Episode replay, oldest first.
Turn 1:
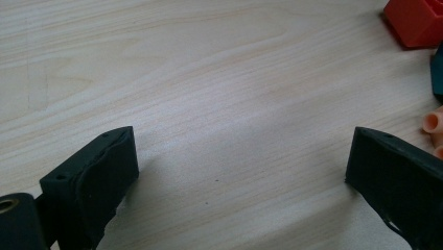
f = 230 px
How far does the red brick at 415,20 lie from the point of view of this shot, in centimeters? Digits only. 11.8
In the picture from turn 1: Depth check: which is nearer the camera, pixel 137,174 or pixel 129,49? pixel 137,174
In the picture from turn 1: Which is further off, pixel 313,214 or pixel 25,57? pixel 25,57
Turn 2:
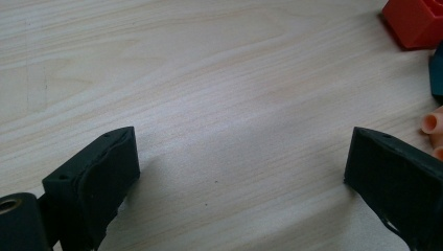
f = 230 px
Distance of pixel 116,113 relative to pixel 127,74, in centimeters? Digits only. 2.5
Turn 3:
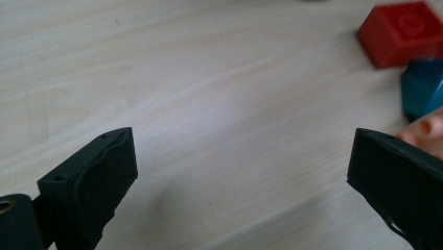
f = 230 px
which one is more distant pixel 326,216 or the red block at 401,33 red block at 401,33
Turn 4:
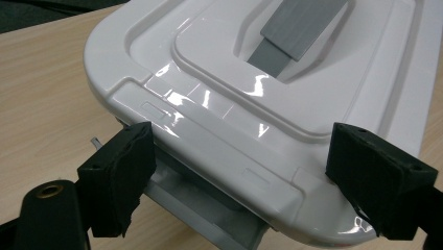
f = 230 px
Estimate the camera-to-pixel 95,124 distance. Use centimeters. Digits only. 23.4
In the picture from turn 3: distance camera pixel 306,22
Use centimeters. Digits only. 15.9
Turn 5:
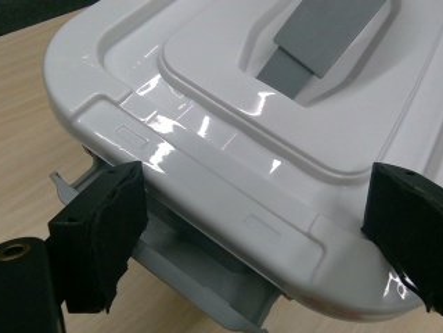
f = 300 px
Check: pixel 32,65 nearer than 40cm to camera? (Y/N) Y
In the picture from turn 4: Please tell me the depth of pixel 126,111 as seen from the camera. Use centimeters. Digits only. 9.7
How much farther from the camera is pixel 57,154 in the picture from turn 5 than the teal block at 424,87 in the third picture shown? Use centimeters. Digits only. 12.7
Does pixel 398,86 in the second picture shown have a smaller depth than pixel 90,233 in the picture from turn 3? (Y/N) N
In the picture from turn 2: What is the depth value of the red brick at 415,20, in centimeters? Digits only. 11.8
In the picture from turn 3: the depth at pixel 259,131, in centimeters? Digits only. 12.3
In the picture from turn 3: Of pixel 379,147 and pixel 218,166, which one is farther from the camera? pixel 218,166
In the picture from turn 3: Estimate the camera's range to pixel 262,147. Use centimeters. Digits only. 11.9
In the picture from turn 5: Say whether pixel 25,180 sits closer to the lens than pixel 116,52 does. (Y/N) N
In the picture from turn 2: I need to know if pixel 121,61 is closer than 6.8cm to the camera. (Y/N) N
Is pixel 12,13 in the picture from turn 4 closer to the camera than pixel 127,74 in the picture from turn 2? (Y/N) N
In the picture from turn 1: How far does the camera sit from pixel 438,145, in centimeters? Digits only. 9.9
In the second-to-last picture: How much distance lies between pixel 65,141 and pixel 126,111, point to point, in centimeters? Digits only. 16.9
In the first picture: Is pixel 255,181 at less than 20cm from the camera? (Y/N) Y
